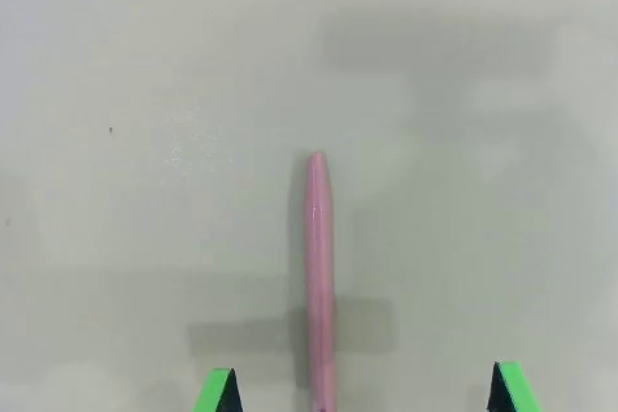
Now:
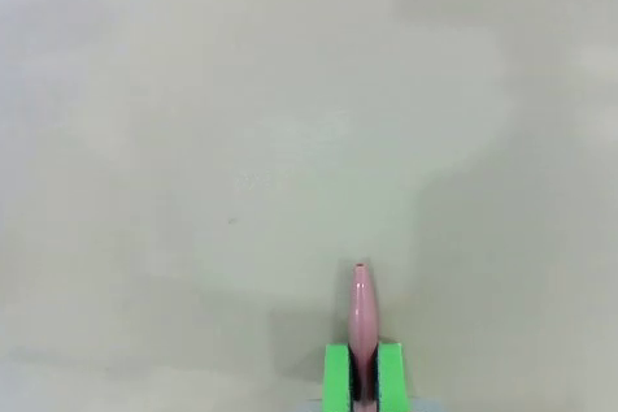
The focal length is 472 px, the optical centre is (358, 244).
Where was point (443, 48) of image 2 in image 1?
out of view
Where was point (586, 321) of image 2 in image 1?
[447, 235]
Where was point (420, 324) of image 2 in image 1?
[283, 233]
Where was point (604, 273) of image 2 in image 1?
[461, 186]
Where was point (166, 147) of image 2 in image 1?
[65, 63]
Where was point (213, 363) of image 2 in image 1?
[87, 283]
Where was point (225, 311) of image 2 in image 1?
[100, 224]
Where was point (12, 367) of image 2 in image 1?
out of view
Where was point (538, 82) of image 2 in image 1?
[393, 8]
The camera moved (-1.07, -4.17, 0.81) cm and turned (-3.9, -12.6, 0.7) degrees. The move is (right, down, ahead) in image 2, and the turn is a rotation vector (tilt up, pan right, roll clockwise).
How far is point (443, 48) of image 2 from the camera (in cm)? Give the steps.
In image 1: out of view, so can't triangulate
Depth: about 12.5 cm
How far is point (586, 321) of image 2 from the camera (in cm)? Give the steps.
In image 1: (447, 235)
Lens distortion: too large to triangulate
Depth: about 15.0 cm
